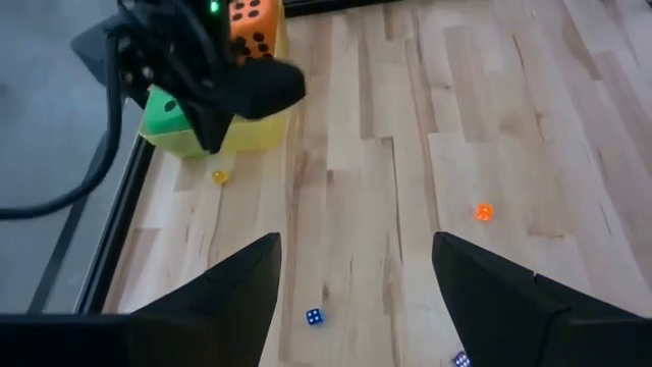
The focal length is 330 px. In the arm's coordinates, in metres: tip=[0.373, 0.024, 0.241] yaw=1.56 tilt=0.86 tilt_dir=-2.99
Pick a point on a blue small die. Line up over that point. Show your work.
Blue small die: at (313, 315)
Spot straight below the gripper: (388, 325)
Offset right in the image ≈ -0.075 m
Offset up in the image ≈ 0.010 m
Image right, in the arm's axes = (cos(yaw), sin(yaw)) = (cos(1.56), sin(1.56)) = (0.011, 1.000)
Image up, in the arm's axes = (-sin(yaw), cos(yaw)) = (-1.000, 0.011)
Move = offset right × image right + offset up × image up = -0.075 × (0.011, 1.000) + 0.010 × (-1.000, 0.011) = (-0.011, -0.075) m
Goal = tip + move = (0.373, 0.024) + (-0.011, -0.075) = (0.362, -0.051) m
Length of the move = √((-0.011)² + (-0.075)²) = 0.076 m
Lined up to begin with (within 0.02 m)? 0.076 ≥ 0.02, so no
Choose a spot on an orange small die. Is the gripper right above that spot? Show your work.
Orange small die: at (485, 209)
Spot straight below the gripper: (388, 325)
Offset right in the image ≈ 0.115 m
Offset up in the image ≈ 0.113 m
Image right, in the arm's axes = (cos(yaw), sin(yaw)) = (cos(1.56), sin(1.56)) = (0.011, 1.000)
Image up, in the arm's axes = (-sin(yaw), cos(yaw)) = (-1.000, 0.011)
Move = offset right × image right + offset up × image up = 0.115 × (0.011, 1.000) + 0.113 × (-1.000, 0.011) = (-0.112, 0.116) m
Goal = tip + move = (0.373, 0.024) + (-0.112, 0.116) = (0.261, 0.140) m
Length of the move = √((-0.112)² + 0.116²) = 0.161 m
Lined up (within 0.02 m)? 0.161 ≥ 0.02, so no
